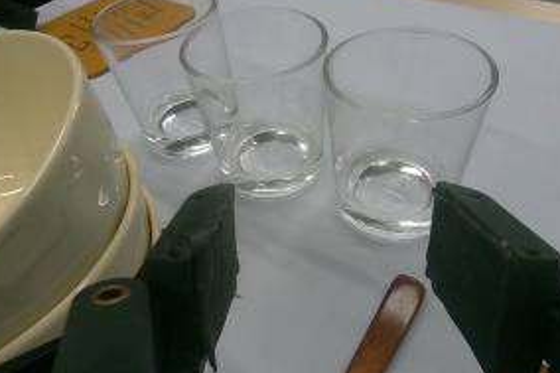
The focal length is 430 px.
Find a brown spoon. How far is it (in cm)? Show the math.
Position in the image: (395, 314)
Edge pixels: (360, 346), (388, 361)
Size in the image = √((388 - 360)² + (361 - 346)²) = 32 px
Real size ≈ 1.3 cm
Depth = focal length · real size / size in the image = 430 · 1.3 / 32 = 17.5 cm
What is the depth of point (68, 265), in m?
0.112
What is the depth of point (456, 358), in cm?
18.1
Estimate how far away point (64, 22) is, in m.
0.438
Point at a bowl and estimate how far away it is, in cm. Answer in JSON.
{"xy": [4, 170], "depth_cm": 17.9}
